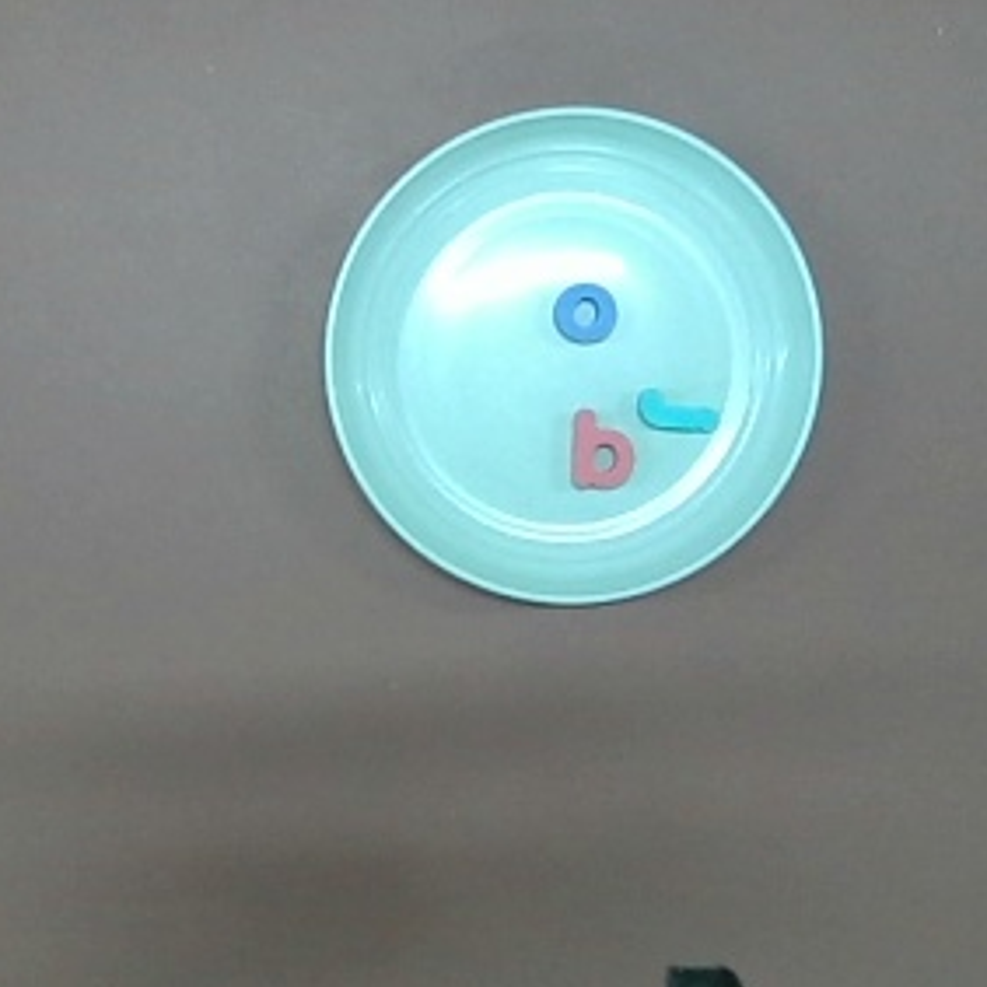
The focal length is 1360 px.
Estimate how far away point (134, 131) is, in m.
0.566
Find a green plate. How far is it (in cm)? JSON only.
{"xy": [572, 320], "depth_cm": 55.5}
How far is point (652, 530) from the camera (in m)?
0.556
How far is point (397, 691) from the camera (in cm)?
57.4
